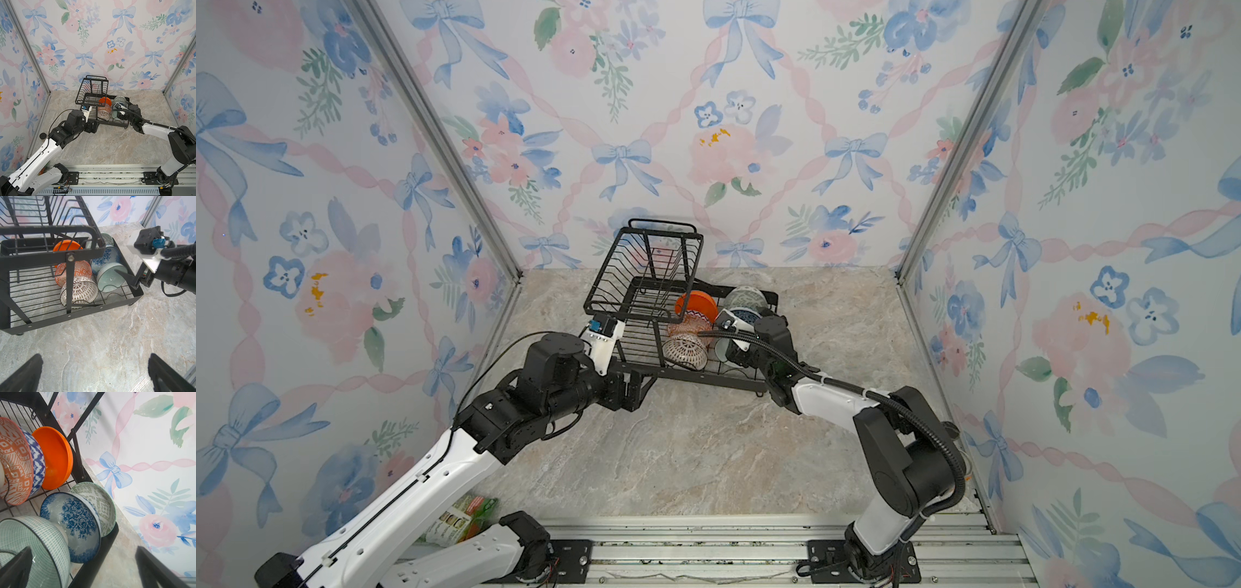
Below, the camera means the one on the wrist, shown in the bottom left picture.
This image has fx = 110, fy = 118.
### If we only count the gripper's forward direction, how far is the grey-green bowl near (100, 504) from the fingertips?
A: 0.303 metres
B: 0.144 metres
B

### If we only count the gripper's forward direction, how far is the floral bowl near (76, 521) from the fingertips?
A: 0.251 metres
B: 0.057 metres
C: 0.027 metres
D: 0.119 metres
D

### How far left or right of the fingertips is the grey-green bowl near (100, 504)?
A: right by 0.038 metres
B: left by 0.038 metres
A

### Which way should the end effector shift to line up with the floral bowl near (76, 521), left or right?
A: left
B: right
A

